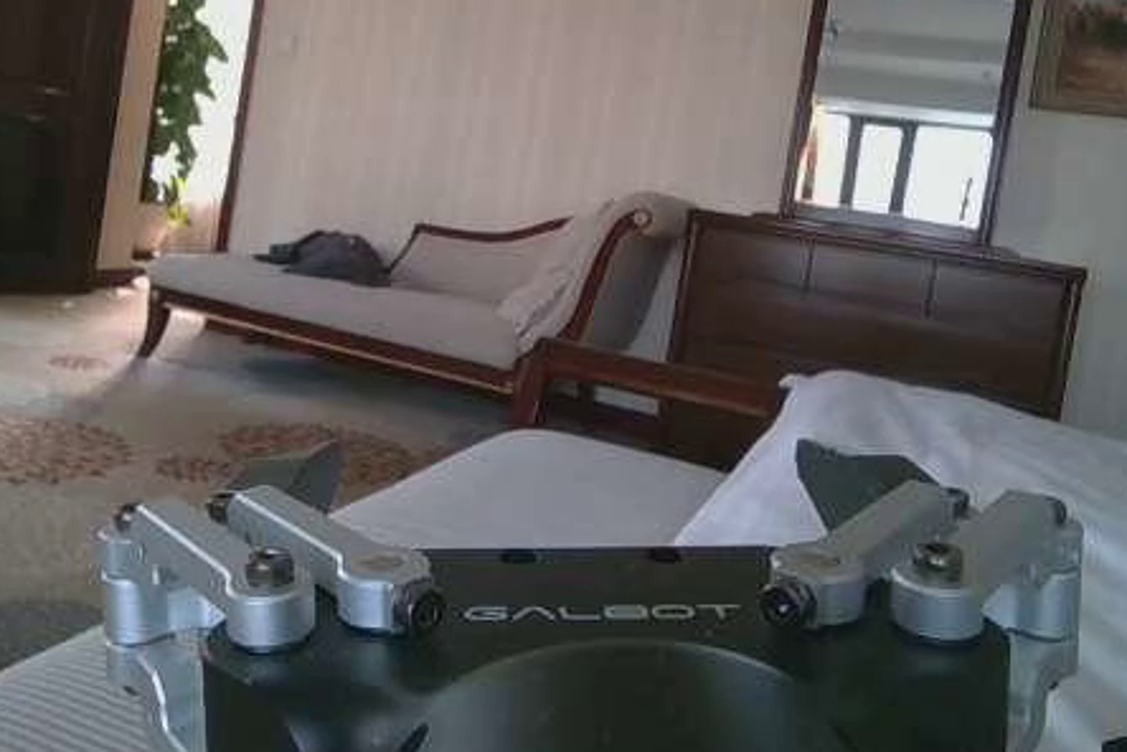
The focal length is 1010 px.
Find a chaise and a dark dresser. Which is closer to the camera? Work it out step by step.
Chaise: at (470, 301), depth ~ 356.9 cm
Dark dresser: at (780, 295), depth ~ 316.8 cm
Depths: 316.8 < 356.9
Closer: dark dresser
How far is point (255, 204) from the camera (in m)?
4.43
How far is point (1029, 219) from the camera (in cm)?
334.3
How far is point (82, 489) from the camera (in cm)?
232.4
